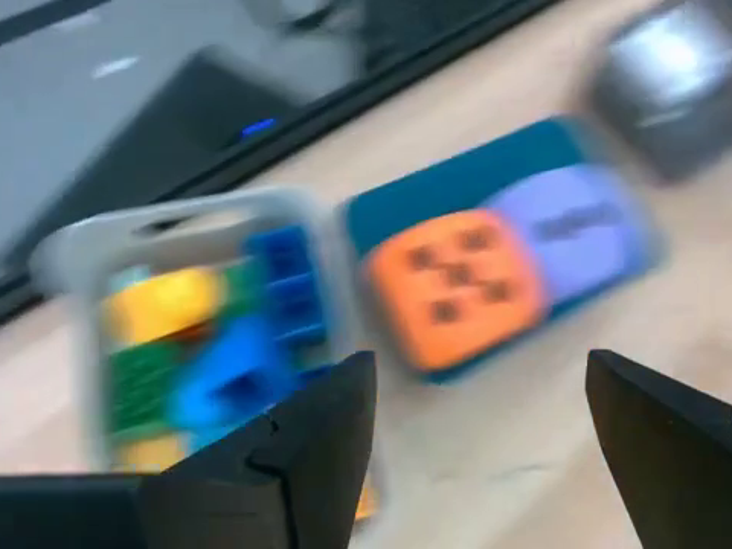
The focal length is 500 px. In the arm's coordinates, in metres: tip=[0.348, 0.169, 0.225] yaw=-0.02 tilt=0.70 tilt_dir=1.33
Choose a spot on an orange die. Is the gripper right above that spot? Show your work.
Orange die: at (452, 290)
Spot straight below the gripper: (384, 423)
Gap right in the picture: about 0.029 m
Gap up in the picture: about 0.068 m
Picture right, in the arm's axes = (cos(yaw), sin(yaw)) = (cos(-0.02), sin(-0.02)) = (1.000, -0.020)
Picture up, in the arm's axes = (-sin(yaw), cos(yaw)) = (0.020, 1.000)
Move = gap right * picture right + gap up * picture up = 0.029 * (1.000, -0.020) + 0.068 * (0.020, 1.000) = (0.030, 0.067) m
Target = tip + move = (0.348, 0.169) + (0.030, 0.067) = (0.378, 0.236) m
Length of the move = sqrt(0.030^2 + 0.067^2) = 0.073 m
Lined up (within 0.02 m)? 0.073 >= 0.02, so no
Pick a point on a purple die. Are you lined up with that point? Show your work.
Purple die: at (574, 229)
Spot straight below the gripper: (384, 423)
Gap right in the picture: about 0.106 m
Gap up in the picture: about 0.110 m
Picture right, in the arm's axes = (cos(yaw), sin(yaw)) = (cos(-0.02), sin(-0.02)) = (1.000, -0.020)
Picture up, in the arm's axes = (-sin(yaw), cos(yaw)) = (0.020, 1.000)
Move = gap right * picture right + gap up * picture up = 0.106 * (1.000, -0.020) + 0.110 * (0.020, 1.000) = (0.108, 0.108) m
Target = tip + move = (0.348, 0.169) + (0.108, 0.108) = (0.456, 0.277) m
Length of the move = sqrt(0.108^2 + 0.108^2) = 0.153 m
Lined up (within 0.02 m)? 0.153 >= 0.02, so no
